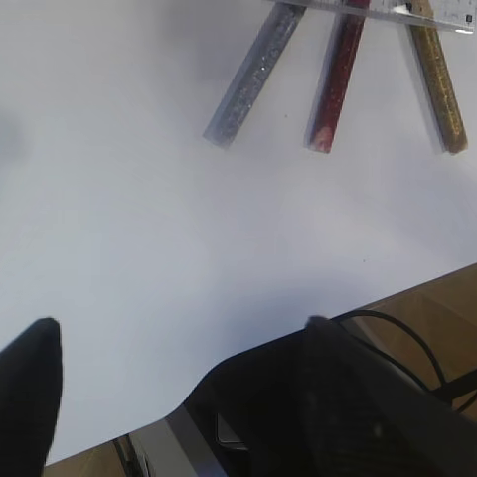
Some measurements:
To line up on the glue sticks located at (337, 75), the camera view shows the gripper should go up.
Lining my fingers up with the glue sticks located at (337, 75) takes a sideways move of 4.2 inches right.
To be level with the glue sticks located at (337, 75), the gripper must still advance 9.6 inches.
